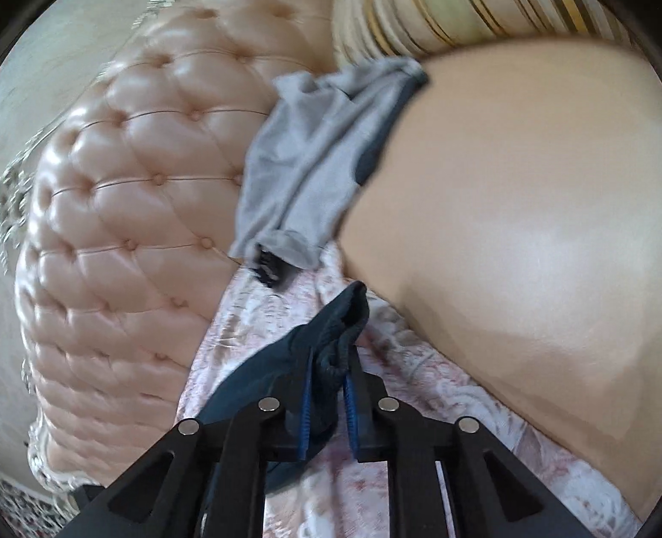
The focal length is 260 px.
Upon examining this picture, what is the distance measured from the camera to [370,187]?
0.655 ft

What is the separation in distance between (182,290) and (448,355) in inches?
17.50

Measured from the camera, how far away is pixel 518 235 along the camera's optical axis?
0.10 metres

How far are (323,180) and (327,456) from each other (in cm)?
22.3

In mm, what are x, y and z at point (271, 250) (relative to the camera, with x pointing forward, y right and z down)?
(239, -55, -17)

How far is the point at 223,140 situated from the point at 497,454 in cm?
44.9

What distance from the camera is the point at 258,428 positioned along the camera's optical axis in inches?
2.39

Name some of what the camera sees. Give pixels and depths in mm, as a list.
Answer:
- gripped cuff [330, 351]: 104 mm

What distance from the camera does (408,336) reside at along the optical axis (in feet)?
0.45

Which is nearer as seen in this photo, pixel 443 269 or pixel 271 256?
pixel 443 269

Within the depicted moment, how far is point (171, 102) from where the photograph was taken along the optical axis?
11.76 inches

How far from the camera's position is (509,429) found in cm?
7.5

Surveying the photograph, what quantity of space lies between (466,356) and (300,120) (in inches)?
12.46

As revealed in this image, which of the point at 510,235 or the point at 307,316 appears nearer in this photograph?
the point at 510,235

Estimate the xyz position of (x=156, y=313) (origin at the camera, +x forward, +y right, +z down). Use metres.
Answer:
(0.412, -0.328, 0.080)

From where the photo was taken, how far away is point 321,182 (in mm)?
244

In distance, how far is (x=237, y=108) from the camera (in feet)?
1.11

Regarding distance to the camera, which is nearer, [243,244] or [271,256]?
[271,256]
